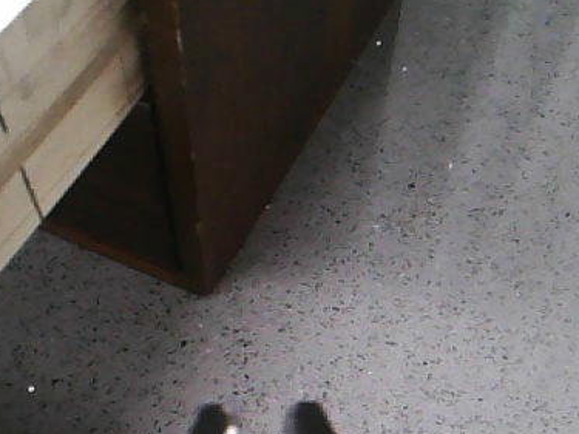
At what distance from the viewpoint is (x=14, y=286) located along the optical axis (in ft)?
1.08

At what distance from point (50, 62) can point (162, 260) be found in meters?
0.14

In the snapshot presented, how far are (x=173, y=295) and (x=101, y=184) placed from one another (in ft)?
0.21

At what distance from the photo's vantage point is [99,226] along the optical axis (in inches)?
12.50

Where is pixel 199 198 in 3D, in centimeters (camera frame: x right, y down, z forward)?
(-3.2, -0.7, 27.3)

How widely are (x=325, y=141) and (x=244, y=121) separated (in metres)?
0.11

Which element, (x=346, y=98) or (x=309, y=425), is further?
(x=346, y=98)

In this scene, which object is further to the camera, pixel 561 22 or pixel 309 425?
pixel 561 22

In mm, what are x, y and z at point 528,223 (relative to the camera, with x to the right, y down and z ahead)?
(111, 3, 356)

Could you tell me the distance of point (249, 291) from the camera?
331 mm

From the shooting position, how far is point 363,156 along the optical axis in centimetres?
38.0

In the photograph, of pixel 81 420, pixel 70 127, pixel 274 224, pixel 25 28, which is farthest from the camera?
pixel 274 224

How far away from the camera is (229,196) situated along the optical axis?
0.30 metres

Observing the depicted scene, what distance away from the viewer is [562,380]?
0.31 meters

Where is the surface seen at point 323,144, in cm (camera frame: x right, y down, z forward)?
(1.7, -3.7, 38.4)

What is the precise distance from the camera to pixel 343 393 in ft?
0.99

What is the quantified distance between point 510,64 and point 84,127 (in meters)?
0.28

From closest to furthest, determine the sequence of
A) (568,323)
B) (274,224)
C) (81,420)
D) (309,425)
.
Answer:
1. (309,425)
2. (81,420)
3. (568,323)
4. (274,224)

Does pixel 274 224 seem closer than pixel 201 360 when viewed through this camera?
No

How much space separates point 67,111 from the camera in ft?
0.68

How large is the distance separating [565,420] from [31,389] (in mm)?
212

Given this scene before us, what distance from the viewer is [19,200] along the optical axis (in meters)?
0.20

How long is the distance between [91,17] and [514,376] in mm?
214
